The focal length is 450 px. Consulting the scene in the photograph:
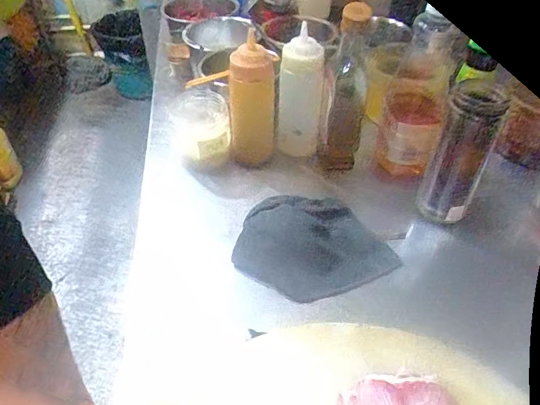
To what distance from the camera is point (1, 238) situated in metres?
0.295

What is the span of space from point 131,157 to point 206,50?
4.515 ft

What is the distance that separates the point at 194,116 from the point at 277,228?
0.248m

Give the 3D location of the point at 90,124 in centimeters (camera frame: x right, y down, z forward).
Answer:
(-92.3, -40.4, 230.2)

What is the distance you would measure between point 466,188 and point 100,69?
2460 mm

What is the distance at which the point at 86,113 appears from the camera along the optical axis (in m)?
2.361

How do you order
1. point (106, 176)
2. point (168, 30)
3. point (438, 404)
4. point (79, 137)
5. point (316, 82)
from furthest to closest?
point (79, 137) > point (106, 176) > point (168, 30) > point (316, 82) > point (438, 404)

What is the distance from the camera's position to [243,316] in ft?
1.839

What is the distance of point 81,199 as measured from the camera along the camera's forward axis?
182.8cm

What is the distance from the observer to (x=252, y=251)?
1.715 ft

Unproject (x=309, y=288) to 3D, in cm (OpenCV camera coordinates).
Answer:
(4.4, 9.7, 50.6)

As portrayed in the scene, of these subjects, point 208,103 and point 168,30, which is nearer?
point 208,103

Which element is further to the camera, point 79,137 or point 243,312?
point 79,137

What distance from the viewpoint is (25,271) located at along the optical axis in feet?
1.010

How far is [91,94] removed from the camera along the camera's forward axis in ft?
8.144

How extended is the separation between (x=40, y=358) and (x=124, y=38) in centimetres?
227.0

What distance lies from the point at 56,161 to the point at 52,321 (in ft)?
6.572

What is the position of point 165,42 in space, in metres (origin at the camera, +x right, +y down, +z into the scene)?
(-0.204, -0.310, 0.868)

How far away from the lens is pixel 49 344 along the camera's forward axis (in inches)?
11.73

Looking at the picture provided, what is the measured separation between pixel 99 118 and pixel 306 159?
193.2 cm

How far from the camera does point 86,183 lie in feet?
6.256

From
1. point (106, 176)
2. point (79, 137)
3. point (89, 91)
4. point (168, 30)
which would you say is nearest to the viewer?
point (168, 30)

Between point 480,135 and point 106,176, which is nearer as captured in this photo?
point 480,135
